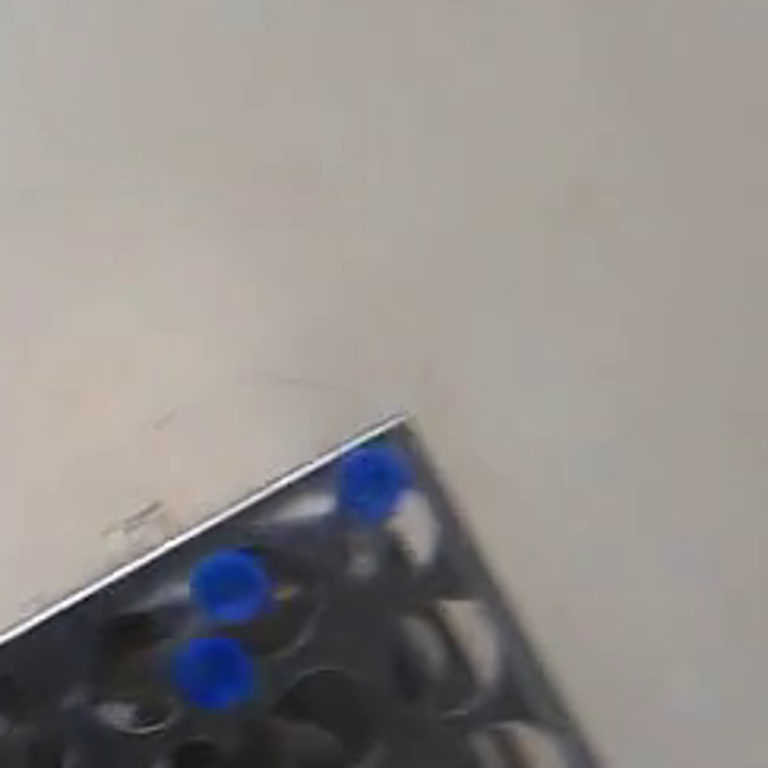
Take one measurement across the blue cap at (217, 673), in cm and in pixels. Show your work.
Physical size ≈ 1.6 cm
Edges: (172, 673), (254, 673)
Size in the image = 254 - 172 = 82 px
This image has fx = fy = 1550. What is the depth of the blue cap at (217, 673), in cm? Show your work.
Distance = focal length * physical size / size in the image = 1550 * 1.6 / 82 = 30.2 cm
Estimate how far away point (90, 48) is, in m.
0.394
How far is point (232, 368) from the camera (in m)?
0.389
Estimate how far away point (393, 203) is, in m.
0.397
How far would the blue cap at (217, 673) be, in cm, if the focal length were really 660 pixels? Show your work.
Distance = focal length * physical size / size in the image = 660 * 1.6 / 82 = 12.9 cm
